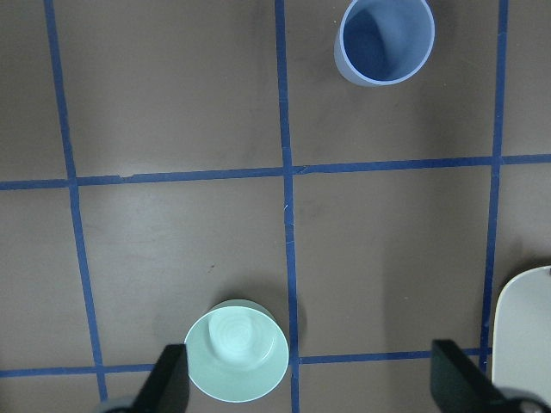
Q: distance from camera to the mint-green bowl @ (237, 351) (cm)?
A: 49.2 cm
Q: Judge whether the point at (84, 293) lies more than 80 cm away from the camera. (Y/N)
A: N
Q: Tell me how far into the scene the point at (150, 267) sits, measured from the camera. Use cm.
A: 47.3 cm
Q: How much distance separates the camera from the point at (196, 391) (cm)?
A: 50.7 cm
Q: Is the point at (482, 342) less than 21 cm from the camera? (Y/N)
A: N
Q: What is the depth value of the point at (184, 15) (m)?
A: 0.420 m
